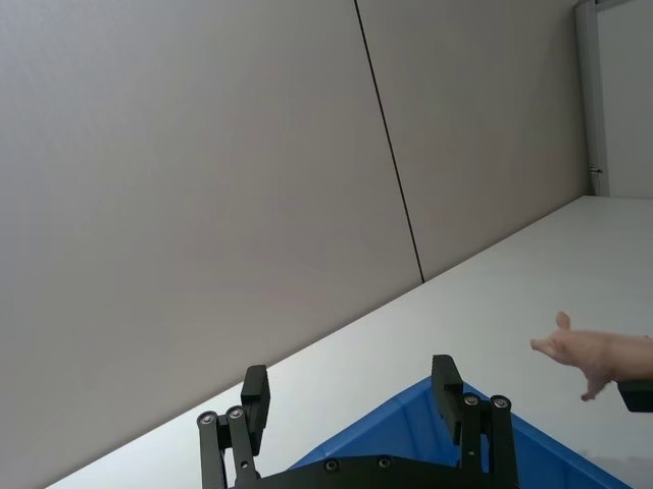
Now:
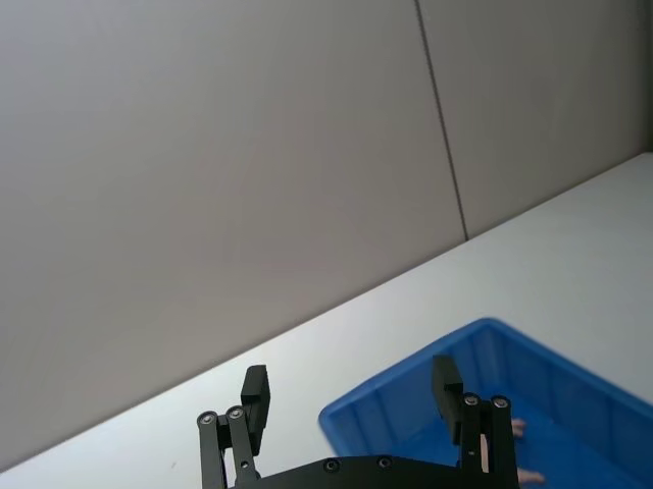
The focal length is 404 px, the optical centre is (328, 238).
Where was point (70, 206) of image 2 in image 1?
out of view
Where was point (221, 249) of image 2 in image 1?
[166, 298]
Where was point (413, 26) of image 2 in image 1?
[364, 75]
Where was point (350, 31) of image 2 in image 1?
[302, 77]
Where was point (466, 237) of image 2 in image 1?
[423, 279]
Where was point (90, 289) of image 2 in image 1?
[11, 348]
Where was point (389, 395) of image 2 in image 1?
hidden
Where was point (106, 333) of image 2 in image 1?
[28, 397]
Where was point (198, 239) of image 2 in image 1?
[140, 289]
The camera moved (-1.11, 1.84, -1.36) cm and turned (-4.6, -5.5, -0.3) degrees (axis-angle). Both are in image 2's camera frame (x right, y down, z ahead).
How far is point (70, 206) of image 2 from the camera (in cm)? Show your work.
Same point in image 1: out of view, so can't triangulate
Depth by eye: about 45.1 cm
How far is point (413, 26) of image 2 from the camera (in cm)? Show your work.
Same point in image 1: (364, 75)
Lens distortion: small
With the camera's turn undone = (364, 75) rotated by (4.6, 5.5, 0.3) degrees = (407, 34)
Disparity in y = 34 - 26 = 8 px, too small to triangulate
Depth by eye: about 54.6 cm
